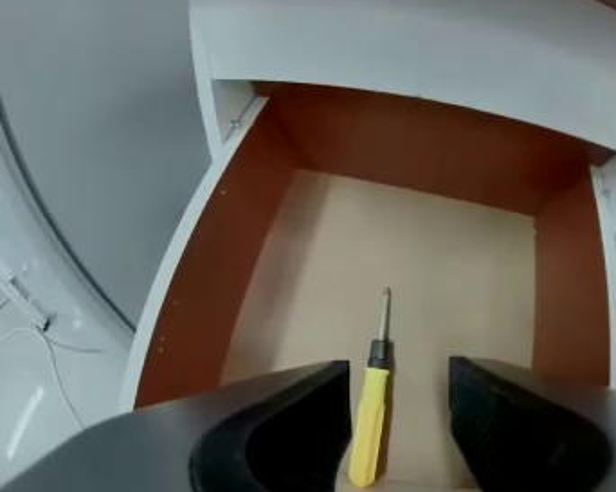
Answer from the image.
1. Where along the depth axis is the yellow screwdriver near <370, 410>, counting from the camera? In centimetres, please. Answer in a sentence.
The camera sees the yellow screwdriver near <370, 410> at a depth of 18.3 centimetres.
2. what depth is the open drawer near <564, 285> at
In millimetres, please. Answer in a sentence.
The camera is separated from the open drawer near <564, 285> by 151 millimetres.
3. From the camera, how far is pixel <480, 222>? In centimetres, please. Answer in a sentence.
Pixel <480, 222> appears at a camera distance of 23.5 centimetres.
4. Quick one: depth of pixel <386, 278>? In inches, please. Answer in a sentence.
In this image, the depth of pixel <386, 278> is roughly 9.3 inches.
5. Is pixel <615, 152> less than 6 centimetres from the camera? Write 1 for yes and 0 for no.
0
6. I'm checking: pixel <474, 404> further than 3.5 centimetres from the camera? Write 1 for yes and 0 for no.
1
